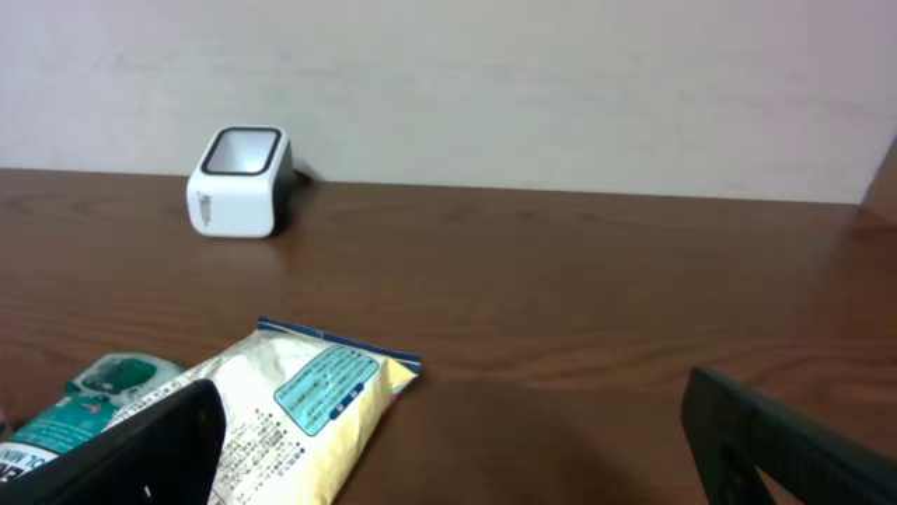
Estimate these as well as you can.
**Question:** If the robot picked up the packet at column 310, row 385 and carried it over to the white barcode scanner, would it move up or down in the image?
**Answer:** up

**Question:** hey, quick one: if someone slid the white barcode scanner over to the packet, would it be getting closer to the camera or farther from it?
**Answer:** closer

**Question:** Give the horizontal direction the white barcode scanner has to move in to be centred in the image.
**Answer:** right

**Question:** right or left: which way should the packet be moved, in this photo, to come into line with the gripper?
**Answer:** right

